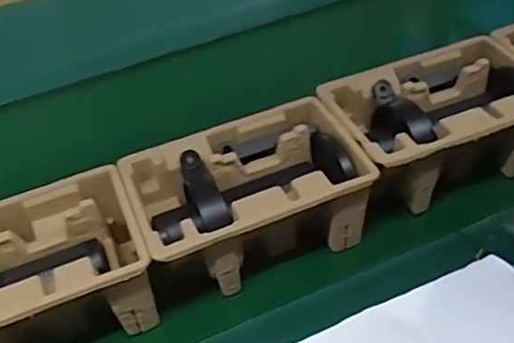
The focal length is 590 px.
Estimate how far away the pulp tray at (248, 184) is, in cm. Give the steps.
Edge pixels: (145, 244), (375, 166)
Real size ≈ 24.9 cm
Size in the image = √((375 − 145)² + (244 − 166)²) = 243 px
Distance from the camera = focal length × real size / size in the image = 590 × 24.9 / 243 = 60.5 cm
